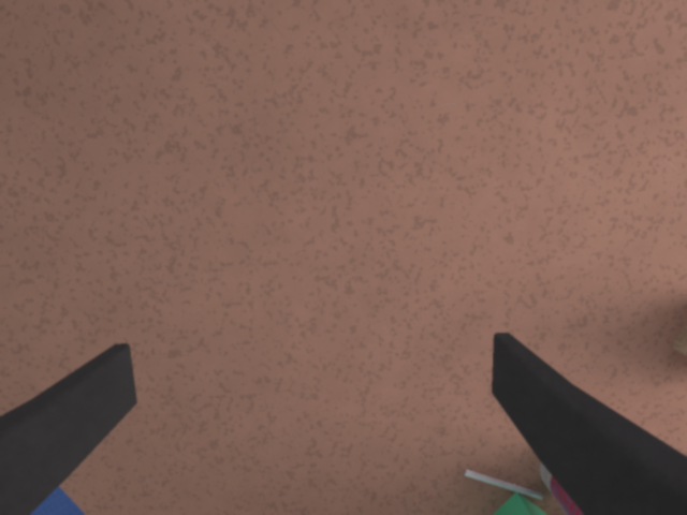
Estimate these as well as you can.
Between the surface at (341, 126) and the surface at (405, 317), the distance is 126 mm.
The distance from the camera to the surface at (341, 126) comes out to 246 mm.
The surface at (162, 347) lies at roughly 272 mm from the camera.
